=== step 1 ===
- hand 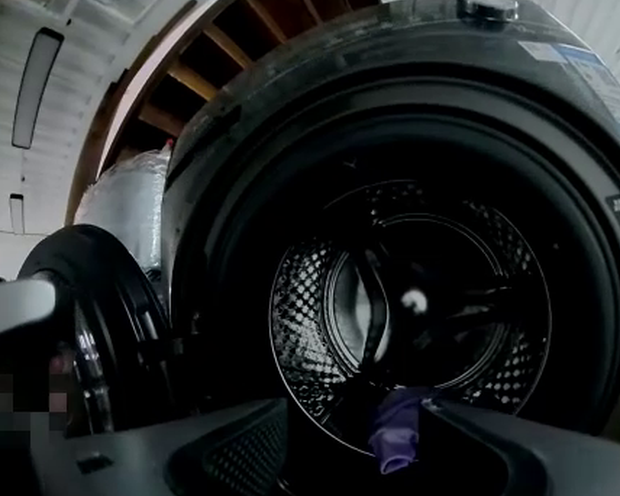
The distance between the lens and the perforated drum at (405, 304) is 21.7in.
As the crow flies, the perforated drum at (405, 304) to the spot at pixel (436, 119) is 20.0in.
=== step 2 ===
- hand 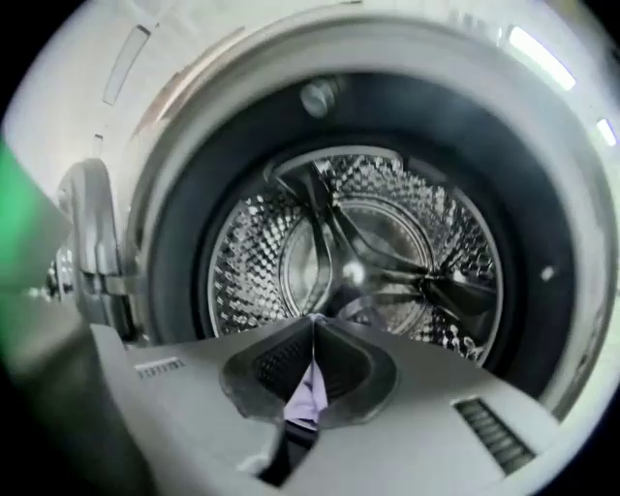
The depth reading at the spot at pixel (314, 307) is 19.7in.
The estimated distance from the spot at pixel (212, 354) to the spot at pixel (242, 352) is 0.6in.
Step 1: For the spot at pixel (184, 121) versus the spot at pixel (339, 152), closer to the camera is the spot at pixel (339, 152).
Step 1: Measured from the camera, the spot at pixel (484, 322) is 16.5in away.
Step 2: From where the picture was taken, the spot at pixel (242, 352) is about 2.2in away.
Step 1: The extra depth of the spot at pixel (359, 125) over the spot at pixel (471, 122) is 1.7in.
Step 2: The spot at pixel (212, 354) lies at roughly 2.0in from the camera.
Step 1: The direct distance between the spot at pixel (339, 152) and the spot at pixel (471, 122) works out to 4.3in.
